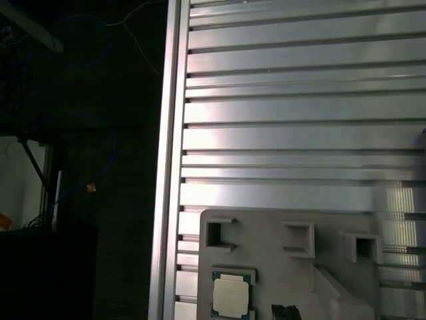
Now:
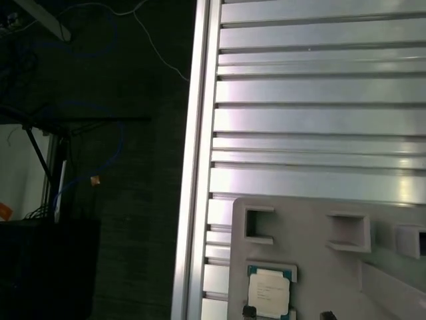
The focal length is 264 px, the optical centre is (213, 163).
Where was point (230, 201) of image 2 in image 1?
[198, 213]
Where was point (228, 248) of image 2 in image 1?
[197, 256]
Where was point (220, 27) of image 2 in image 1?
[188, 53]
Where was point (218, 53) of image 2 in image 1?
[186, 77]
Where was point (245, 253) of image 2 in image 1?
[210, 260]
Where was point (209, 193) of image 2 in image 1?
[179, 206]
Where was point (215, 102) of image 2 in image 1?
[184, 122]
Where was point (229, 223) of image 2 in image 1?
[198, 233]
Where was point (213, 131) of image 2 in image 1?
[182, 149]
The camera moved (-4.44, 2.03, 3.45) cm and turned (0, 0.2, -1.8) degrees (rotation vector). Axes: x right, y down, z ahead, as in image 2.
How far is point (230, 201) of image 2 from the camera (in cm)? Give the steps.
In image 1: (198, 213)
Lens distortion: small
Corrected for the turn = (198, 213) rotated by (0, -0.2, 1.8) degrees = (196, 213)
Shift in x = 196 - 230 = -34 px
Pixels from centre = 196 - 213 = -17 px
Depth = (focal length × move right - pixels from centre × move ahead) / shift = (264 × (-4.44) - (-17) × 3.45) / (-34) = (-1172.16 - (-58.65)) / (-34) = -1113.51 / (-34) = 32.8 cm
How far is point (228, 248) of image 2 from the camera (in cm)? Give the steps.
In image 1: (197, 256)
Lens distortion: small
Corrected for the turn = (197, 256) rotated by (0, -0.2, 1.8) degrees = (193, 255)
Shift in x = 193 - 228 = -35 px
Pixels from centre = 193 - 213 = -20 px
Depth = (focal length × move right - pixels from centre × move ahead) / shift = (264 × (-4.44) - (-20) × 3.45) / (-35) = (-1172.16 - (-69)) / (-35) = -1103.16 / (-35) = 31.5 cm
